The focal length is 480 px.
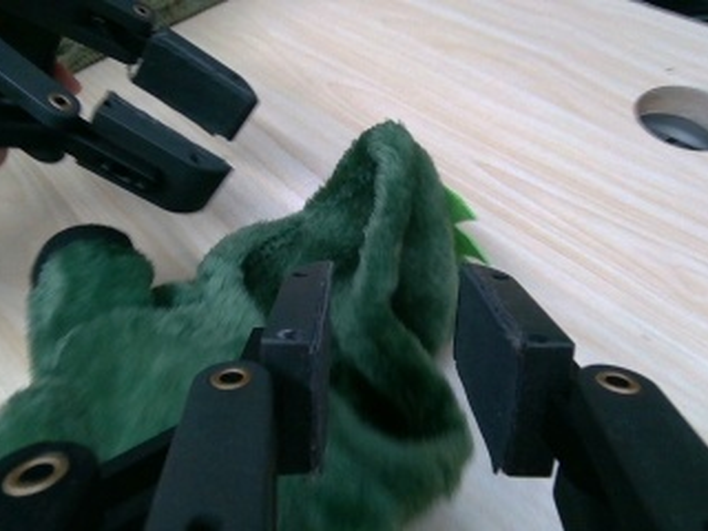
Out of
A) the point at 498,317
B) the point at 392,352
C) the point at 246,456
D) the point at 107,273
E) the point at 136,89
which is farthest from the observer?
the point at 136,89

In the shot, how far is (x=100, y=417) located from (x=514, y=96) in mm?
246

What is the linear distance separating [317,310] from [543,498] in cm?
11.9

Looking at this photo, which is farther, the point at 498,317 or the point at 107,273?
the point at 107,273

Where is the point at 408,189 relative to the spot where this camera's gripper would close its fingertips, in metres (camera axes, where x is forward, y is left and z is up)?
(0.010, -0.007, 0.026)

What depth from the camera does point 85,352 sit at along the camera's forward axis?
4.20 inches

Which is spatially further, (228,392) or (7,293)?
(7,293)

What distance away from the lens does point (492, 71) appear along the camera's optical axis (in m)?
0.273

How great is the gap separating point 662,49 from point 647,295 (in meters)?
0.172

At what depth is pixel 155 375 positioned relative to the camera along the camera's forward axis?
10.5 centimetres

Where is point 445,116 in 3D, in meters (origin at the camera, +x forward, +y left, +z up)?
(0.254, -0.048, 0.079)

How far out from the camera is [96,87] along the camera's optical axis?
28.5 cm

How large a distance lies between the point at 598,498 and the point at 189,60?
16.8cm

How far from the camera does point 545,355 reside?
69 millimetres

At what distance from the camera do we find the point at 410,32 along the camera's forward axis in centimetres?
30.0

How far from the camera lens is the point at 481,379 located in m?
0.081

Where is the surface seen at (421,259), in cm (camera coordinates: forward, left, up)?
(12.3, -1.7, 0.1)

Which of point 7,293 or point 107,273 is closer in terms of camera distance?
point 107,273

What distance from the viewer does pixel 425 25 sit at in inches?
11.92

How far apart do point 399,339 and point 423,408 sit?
16 millimetres

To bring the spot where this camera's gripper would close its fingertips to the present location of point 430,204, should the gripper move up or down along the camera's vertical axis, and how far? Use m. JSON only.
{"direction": "up", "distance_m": 0.023}

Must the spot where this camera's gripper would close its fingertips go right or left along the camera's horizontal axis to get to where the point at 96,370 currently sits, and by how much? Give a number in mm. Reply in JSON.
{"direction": "left", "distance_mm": 64}

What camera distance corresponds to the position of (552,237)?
20.8 cm

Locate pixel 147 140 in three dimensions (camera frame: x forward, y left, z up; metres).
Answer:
(0.135, 0.059, 0.036)

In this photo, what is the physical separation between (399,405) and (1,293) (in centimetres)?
19.5

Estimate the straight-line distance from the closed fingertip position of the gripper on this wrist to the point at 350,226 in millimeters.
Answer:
32

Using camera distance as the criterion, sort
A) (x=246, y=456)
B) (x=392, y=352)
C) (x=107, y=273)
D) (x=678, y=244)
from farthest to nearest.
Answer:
(x=678, y=244) > (x=107, y=273) > (x=392, y=352) > (x=246, y=456)
